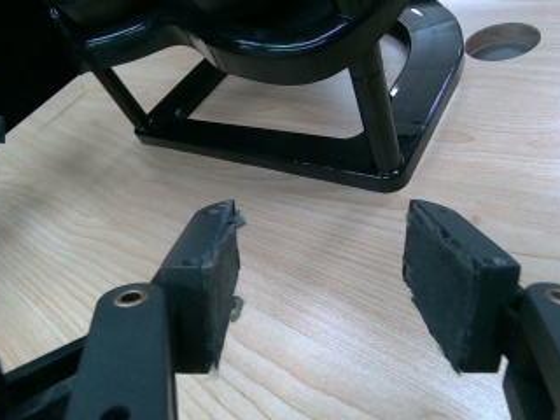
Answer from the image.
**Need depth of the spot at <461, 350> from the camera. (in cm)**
7.6 centimeters.

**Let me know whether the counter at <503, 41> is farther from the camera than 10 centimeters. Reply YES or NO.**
YES.

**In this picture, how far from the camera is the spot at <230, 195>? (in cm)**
27.7 centimeters.

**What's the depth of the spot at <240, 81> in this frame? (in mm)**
379 millimeters.

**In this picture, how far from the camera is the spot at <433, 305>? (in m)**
0.088 meters.

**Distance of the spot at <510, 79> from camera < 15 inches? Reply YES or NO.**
YES.

